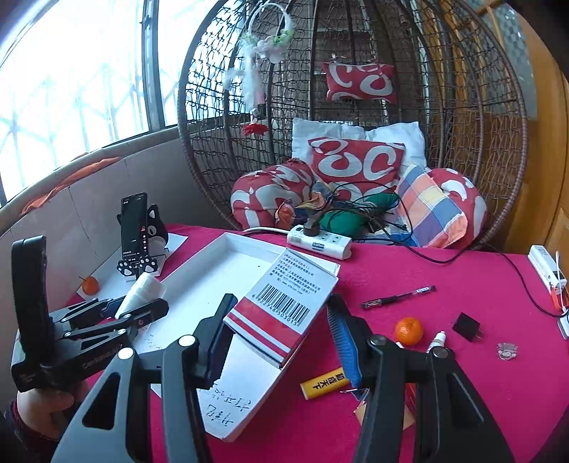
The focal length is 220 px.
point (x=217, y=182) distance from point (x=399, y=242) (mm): 507
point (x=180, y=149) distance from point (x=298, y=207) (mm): 483
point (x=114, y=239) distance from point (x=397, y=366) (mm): 667
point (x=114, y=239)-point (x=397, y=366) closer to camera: point (x=397, y=366)
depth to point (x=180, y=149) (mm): 684
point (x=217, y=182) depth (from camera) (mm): 602
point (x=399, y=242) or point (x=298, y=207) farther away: point (x=298, y=207)
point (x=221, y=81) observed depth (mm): 578
